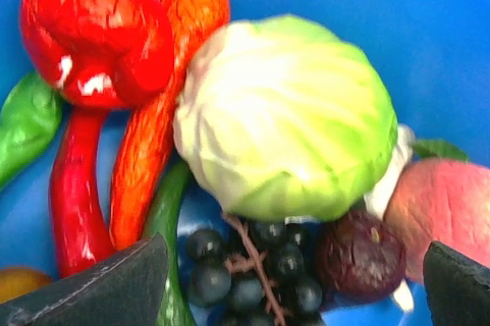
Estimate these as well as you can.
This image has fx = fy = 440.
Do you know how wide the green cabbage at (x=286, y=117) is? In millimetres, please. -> 91 millimeters
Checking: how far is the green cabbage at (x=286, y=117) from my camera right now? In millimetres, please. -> 167 millimeters
